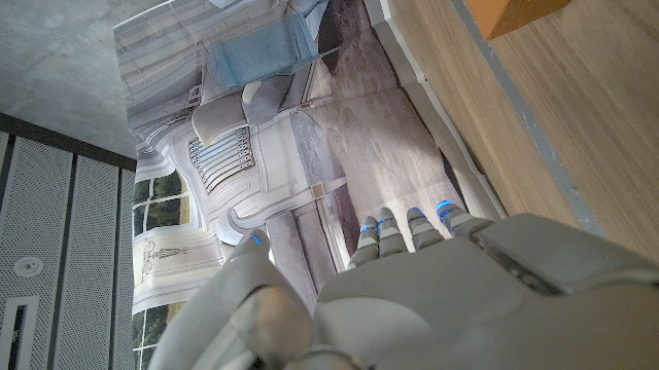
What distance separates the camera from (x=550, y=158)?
0.705 ft

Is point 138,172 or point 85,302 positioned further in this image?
point 85,302

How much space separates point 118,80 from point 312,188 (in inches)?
42.67

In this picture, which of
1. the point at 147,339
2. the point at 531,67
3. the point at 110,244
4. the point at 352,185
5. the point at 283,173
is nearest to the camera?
the point at 531,67

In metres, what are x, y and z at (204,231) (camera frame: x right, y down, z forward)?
(-0.347, 0.089, 0.627)

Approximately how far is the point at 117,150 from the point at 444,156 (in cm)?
170.0

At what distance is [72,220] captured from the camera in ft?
3.510

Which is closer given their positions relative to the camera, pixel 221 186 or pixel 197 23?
pixel 221 186

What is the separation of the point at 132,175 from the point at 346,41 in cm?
146.4

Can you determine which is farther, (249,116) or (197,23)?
(197,23)

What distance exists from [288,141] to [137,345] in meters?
0.566

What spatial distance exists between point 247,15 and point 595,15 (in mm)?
850

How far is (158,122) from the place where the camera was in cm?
70.4

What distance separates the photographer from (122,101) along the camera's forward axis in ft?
3.431

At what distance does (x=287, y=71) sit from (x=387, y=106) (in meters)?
0.334

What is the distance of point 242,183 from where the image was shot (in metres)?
0.509

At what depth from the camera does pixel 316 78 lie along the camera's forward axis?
538 millimetres

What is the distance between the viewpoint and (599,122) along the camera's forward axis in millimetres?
159

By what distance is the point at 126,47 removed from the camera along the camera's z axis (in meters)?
0.779

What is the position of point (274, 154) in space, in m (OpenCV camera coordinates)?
(-0.121, -0.083, 0.492)

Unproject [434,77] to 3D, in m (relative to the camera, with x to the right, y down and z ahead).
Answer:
(0.201, -0.212, 0.443)

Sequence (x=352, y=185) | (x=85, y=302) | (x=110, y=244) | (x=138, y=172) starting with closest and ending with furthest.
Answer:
(x=352, y=185) < (x=138, y=172) < (x=85, y=302) < (x=110, y=244)

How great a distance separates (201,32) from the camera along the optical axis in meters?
0.760
